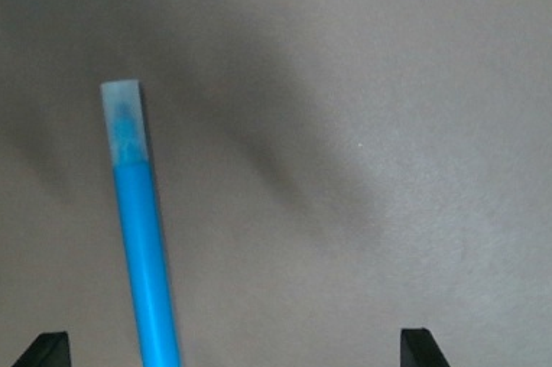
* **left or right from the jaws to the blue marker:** Left.
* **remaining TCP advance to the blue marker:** 6.9 centimeters.
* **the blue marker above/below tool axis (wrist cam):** Up: 1.0 centimeters.
